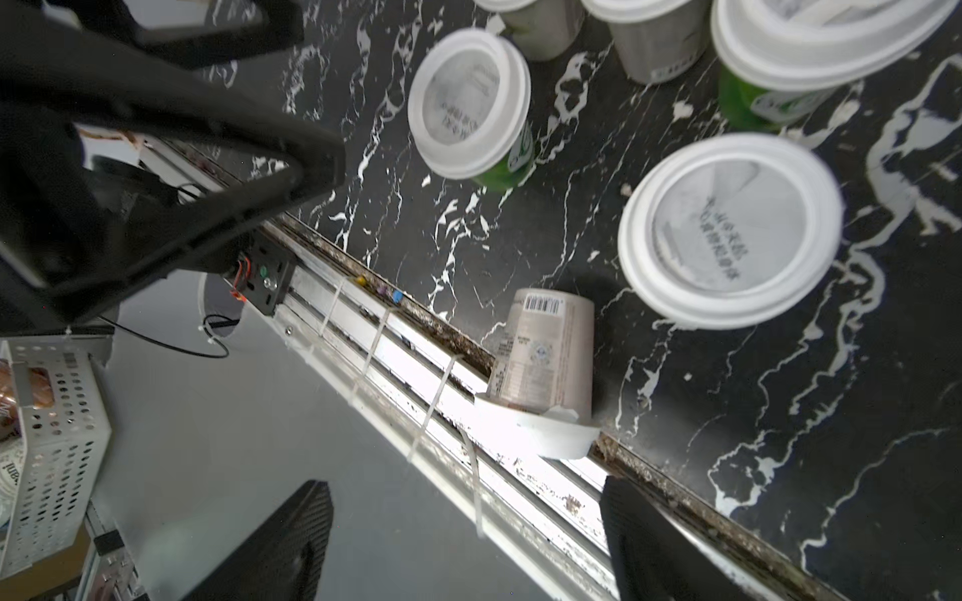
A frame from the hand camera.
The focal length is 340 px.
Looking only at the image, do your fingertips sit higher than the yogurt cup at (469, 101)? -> no
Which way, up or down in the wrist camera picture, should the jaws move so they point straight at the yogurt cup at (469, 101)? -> up
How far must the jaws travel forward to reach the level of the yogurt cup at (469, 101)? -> around 0.16 metres
